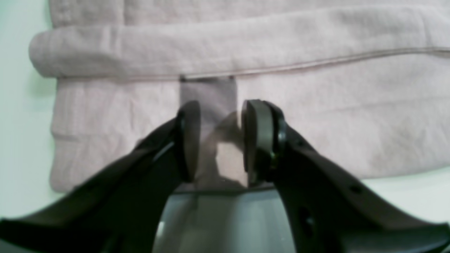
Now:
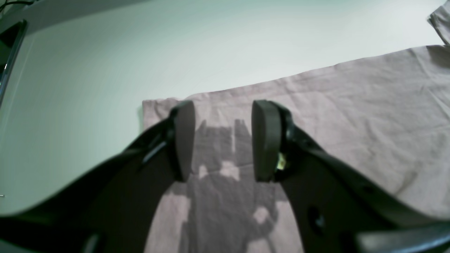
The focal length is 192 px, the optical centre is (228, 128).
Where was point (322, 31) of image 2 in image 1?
out of view
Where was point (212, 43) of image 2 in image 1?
out of view
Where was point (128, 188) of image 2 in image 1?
on the gripper
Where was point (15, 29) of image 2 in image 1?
out of view
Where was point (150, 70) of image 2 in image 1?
out of view
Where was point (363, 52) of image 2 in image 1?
out of view
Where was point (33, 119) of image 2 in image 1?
out of view
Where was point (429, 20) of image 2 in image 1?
out of view
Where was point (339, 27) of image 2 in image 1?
out of view
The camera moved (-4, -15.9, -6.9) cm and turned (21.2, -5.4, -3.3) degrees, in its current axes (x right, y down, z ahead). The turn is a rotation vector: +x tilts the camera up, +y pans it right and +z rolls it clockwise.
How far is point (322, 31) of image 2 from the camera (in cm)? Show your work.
Match in image 1: out of view, so can't triangulate
Estimated depth ~ 25.5 cm
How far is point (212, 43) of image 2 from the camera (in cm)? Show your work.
Match in image 1: out of view, so can't triangulate
Estimated depth ~ 29.1 cm
